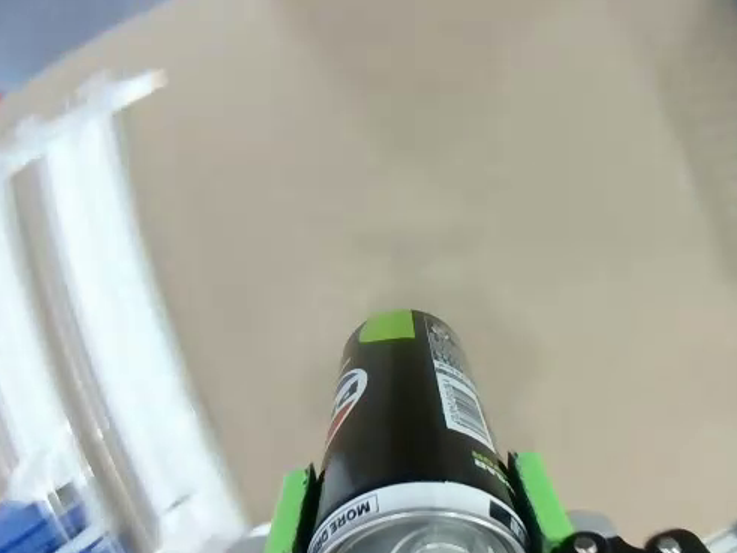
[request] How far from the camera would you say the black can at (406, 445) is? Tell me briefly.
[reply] The black can at (406, 445) is at a depth of 122 millimetres.
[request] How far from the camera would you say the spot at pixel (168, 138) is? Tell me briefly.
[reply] The spot at pixel (168, 138) is at a depth of 392 millimetres.
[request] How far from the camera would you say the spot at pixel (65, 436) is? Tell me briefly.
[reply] The spot at pixel (65, 436) is at a depth of 381 millimetres.
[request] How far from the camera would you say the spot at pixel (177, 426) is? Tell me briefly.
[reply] The spot at pixel (177, 426) is at a depth of 377 millimetres.
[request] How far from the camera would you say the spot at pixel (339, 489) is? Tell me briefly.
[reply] The spot at pixel (339, 489) is at a depth of 118 millimetres.
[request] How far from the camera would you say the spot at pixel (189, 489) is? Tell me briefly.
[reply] The spot at pixel (189, 489) is at a depth of 374 millimetres.
